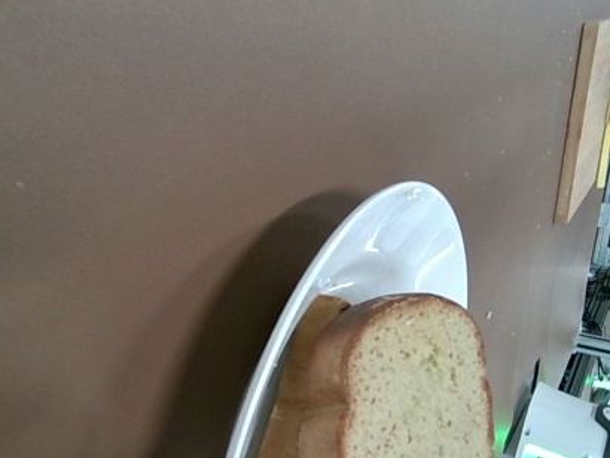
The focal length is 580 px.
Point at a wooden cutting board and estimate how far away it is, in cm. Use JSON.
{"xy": [603, 37], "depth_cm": 69.6}
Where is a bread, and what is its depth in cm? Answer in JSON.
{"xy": [397, 427], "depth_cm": 20.4}
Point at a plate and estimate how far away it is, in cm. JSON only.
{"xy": [397, 243], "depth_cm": 24.4}
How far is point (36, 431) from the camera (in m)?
0.136
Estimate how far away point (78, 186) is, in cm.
13.3
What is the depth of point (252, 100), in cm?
17.9
